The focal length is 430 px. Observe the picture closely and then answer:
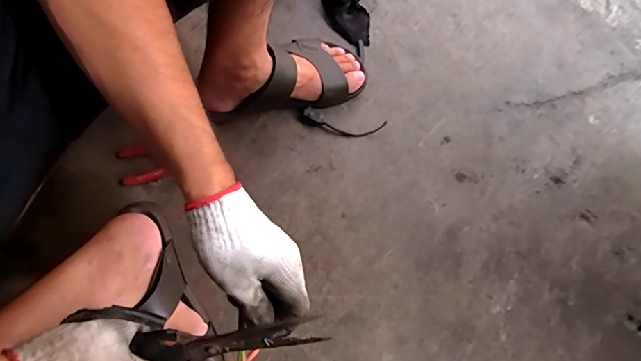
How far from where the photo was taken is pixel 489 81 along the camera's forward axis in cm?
70.3

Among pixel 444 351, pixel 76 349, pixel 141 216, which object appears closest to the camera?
pixel 76 349

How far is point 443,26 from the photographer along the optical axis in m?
0.716

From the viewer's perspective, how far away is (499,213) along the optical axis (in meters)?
0.665

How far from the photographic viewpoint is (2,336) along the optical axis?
36.9 centimetres

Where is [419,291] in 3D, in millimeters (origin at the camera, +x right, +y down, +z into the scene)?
(135, 154, 624)

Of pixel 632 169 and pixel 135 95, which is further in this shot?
pixel 632 169

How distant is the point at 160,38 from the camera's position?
316mm

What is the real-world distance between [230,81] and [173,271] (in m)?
0.256

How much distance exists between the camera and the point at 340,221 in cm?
62.9

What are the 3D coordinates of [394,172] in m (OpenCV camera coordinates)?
(0.106, -0.011, 0.657)

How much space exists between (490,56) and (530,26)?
0.289 ft

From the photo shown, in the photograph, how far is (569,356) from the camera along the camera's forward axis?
635mm

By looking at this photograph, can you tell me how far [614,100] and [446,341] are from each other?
0.454 meters

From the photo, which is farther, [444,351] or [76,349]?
[444,351]

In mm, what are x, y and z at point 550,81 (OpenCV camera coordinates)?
(349, -153, 709)

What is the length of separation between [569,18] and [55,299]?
32.77 inches

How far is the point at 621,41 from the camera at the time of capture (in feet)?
2.454

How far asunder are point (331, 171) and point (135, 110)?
0.365 meters

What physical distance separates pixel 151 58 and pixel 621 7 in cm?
80.6

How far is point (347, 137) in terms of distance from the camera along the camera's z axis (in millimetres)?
657

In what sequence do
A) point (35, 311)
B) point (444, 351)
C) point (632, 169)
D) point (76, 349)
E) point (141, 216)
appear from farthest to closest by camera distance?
1. point (632, 169)
2. point (444, 351)
3. point (141, 216)
4. point (35, 311)
5. point (76, 349)

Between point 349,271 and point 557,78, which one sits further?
point 557,78
